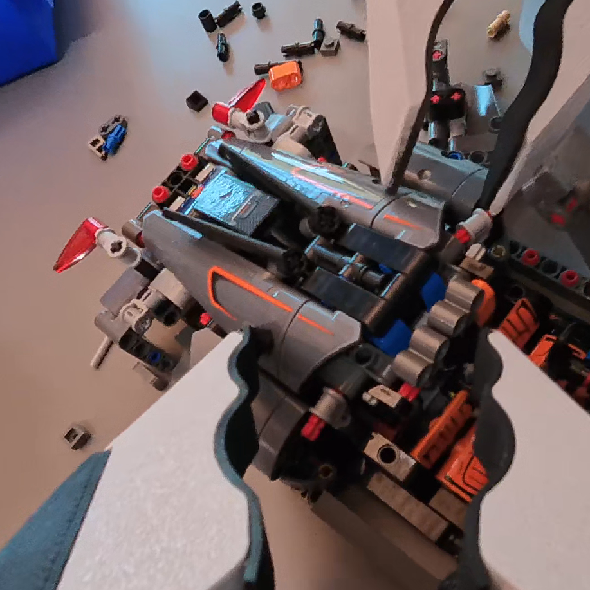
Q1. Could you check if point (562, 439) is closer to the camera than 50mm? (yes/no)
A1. No.

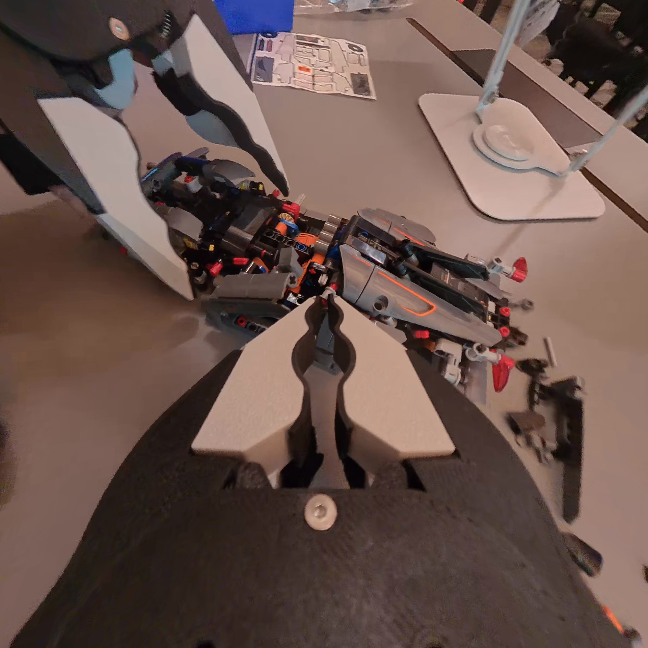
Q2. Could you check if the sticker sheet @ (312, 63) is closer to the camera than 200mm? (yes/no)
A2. No.

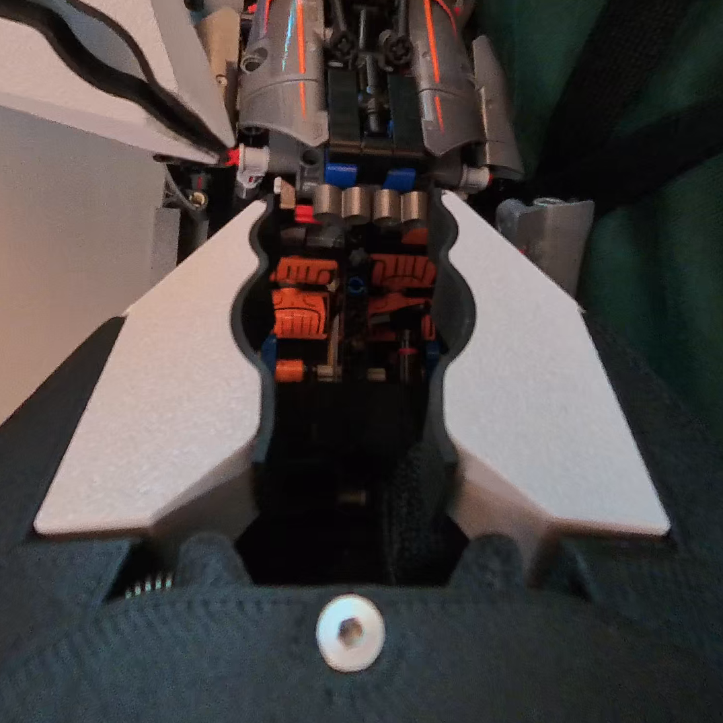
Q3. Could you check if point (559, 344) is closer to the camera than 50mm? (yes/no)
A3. No.

